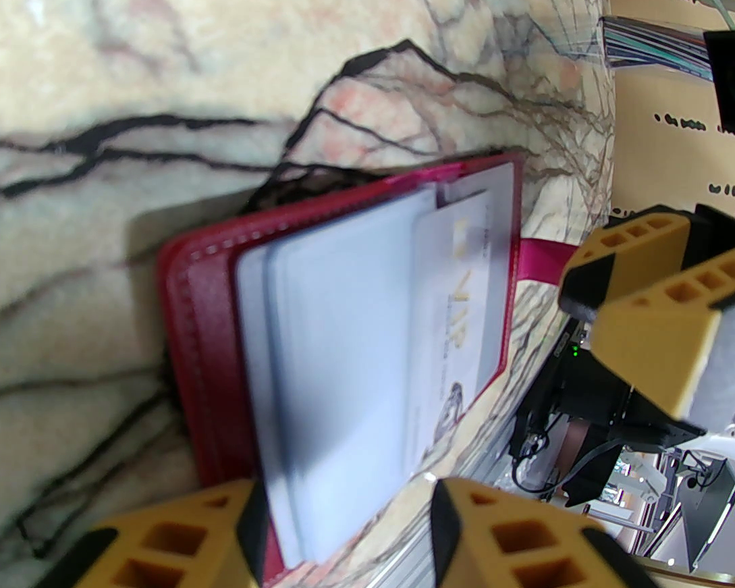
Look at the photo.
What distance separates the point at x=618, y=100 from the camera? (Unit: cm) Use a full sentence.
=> The camera sees the point at x=618, y=100 at a depth of 50.0 cm.
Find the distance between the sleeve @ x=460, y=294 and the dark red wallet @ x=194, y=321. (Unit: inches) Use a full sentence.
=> A string stretched from the sleeve @ x=460, y=294 to the dark red wallet @ x=194, y=321 would measure 3.7 in.
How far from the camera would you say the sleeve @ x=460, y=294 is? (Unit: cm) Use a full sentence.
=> In this image, the depth of the sleeve @ x=460, y=294 is roughly 14.0 cm.
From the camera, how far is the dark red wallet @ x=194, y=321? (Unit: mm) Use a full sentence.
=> The z-distance from the camera to the dark red wallet @ x=194, y=321 is 67 mm.
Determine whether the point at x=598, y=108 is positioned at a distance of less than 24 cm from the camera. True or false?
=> false
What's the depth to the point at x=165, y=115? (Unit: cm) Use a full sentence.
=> From where the picture was taken, the point at x=165, y=115 is about 6.0 cm away.
